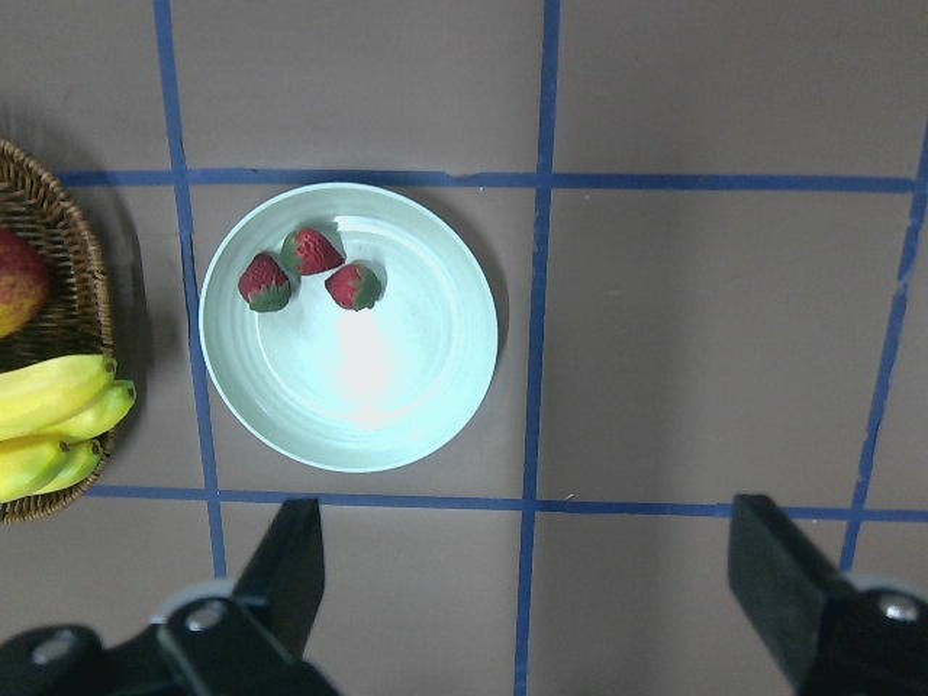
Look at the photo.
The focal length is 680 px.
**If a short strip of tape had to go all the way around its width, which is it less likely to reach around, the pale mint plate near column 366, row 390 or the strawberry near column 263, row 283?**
the pale mint plate

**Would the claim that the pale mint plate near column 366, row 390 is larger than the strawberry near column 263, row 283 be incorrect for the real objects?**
no

